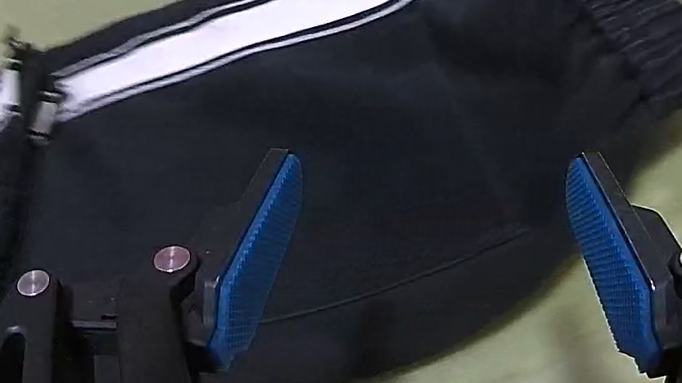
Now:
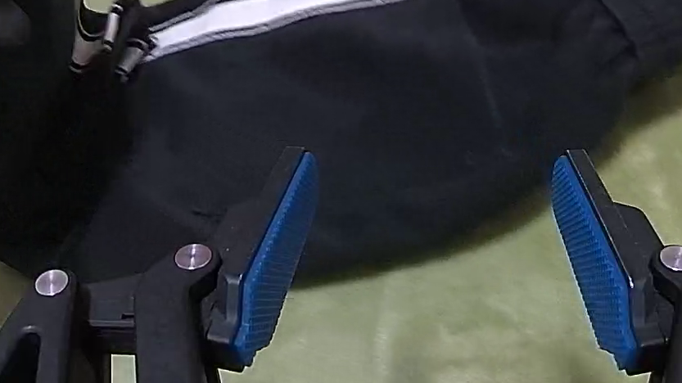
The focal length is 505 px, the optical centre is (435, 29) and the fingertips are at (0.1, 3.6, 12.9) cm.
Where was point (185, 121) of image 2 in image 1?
[117, 189]
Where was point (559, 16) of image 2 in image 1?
[549, 46]
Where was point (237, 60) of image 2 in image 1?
[170, 113]
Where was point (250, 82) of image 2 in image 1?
[187, 136]
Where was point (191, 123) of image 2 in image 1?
[124, 190]
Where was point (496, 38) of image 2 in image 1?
[474, 71]
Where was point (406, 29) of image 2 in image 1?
[366, 62]
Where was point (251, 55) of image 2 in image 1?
[185, 105]
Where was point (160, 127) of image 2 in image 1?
[89, 200]
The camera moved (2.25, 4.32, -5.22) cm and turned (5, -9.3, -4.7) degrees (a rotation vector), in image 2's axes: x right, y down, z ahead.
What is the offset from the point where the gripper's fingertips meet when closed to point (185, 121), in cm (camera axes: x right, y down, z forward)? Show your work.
Match in image 1: (117, 189)
Lens distortion: too large to triangulate
Estimated depth ≈ 27.9 cm
Right of the camera ≈ -15.3 cm
Down from the camera ≈ 5.6 cm
From the fingertips = (right, down, depth) - fingertips = (-15.3, 5.6, 27.9) - (0.1, 3.6, 12.9) = (-15.4, 2.0, 15.0) cm
If I closed now, would that point be between the fingertips? no
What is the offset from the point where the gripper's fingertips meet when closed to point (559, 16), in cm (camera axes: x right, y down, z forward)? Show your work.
Match in image 1: (549, 46)
Lens distortion: small
Without the rotation = (549, 46) rotated by (-5, 9.3, 4.7) degrees = (637, 106)
Disparity in y = 106 - 16 = 90 px
Pixels from centre = 106 - 29 = 77 px
Depth = (focal length * move down - pixels from centre * move ahead) / disparity = (505 * 4.32 - 77 * (-5.22)) / 90 = (2181.6 - (-401.94)) / 90 = 2583.54 / 90 = 28.7 cm
Right of the camera ≈ 7.2 cm
Down from the camera ≈ -0.8 cm
From the fingertips = (right, down, depth) - fingertips = (7.2, -0.8, 28.7) - (0.1, 3.6, 12.9) = (7.1, -4.4, 15.8) cm
If I closed now, would that point be between the fingertips? no
